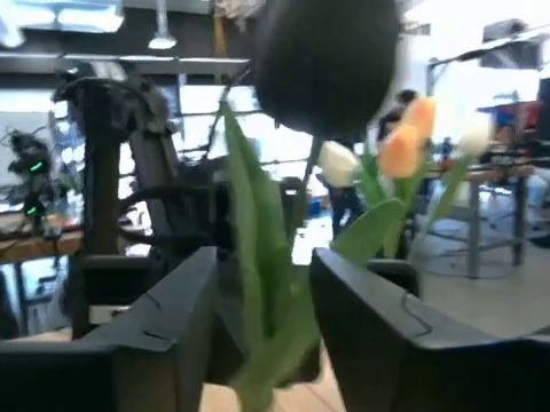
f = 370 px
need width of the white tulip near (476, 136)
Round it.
3 centimeters
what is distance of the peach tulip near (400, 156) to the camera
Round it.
31 centimeters
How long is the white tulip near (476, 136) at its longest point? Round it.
5 centimeters
